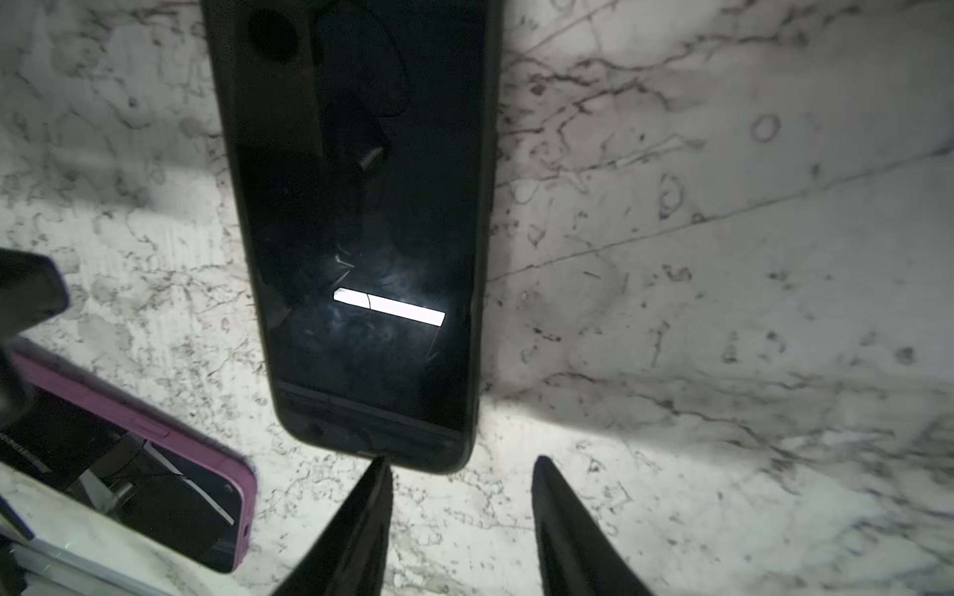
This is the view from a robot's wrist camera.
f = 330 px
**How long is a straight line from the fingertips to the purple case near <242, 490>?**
11.2 cm

